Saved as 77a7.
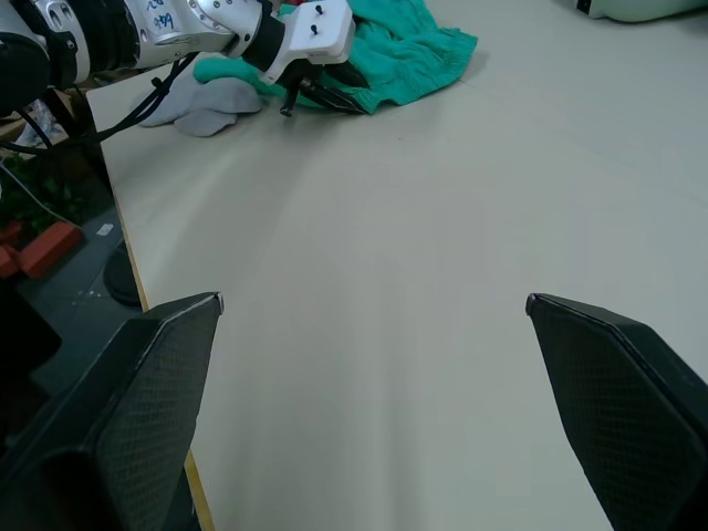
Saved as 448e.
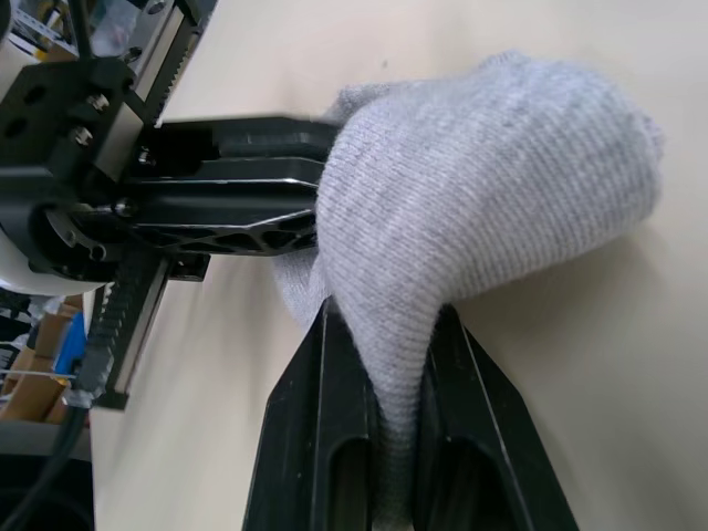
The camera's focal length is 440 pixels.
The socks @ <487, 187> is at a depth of 5.8 cm.
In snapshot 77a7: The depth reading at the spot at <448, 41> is 48.8 cm.
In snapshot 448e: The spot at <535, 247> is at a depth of 6.3 cm.
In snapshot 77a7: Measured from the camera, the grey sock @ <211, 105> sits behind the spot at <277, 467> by 27.5 cm.
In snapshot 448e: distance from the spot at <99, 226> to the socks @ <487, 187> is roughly 9.8 cm
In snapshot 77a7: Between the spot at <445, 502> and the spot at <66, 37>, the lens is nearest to the spot at <445, 502>.
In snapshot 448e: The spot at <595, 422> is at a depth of 7.7 cm.
